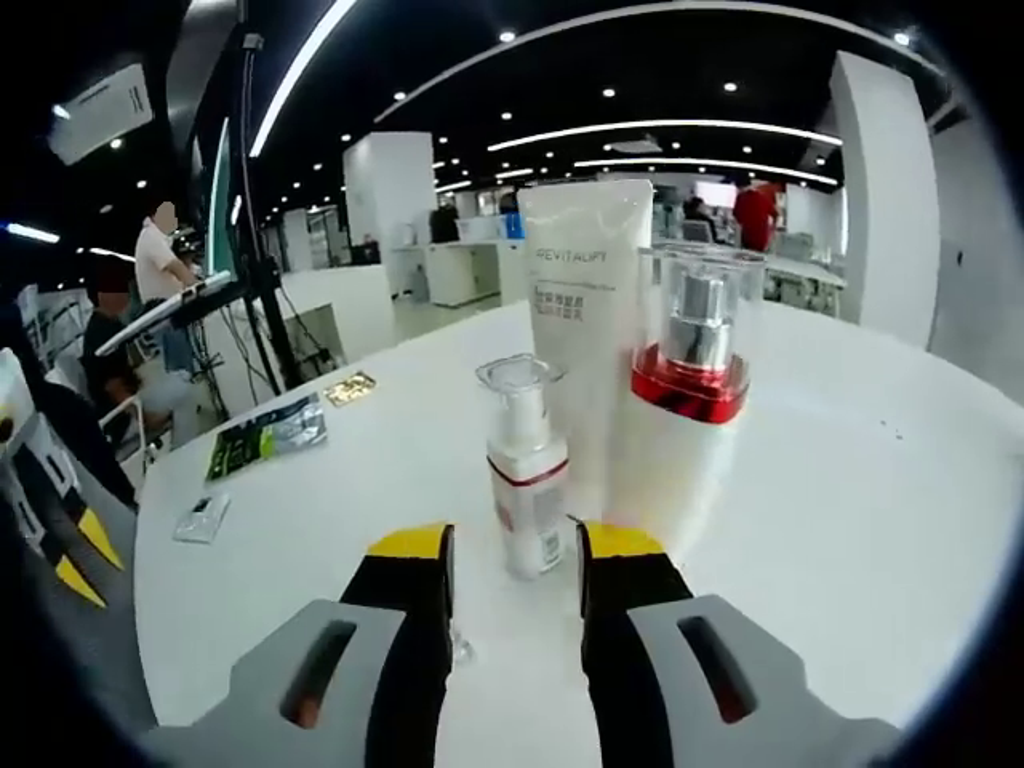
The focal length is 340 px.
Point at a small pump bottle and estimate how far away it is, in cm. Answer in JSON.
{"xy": [527, 479], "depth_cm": 12.5}
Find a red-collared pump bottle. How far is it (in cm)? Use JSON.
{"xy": [692, 400], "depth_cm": 9.0}
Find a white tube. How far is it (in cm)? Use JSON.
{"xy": [586, 320], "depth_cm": 12.0}
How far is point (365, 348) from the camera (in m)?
1.899
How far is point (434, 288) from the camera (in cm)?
372.5
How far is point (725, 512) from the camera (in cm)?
18.3
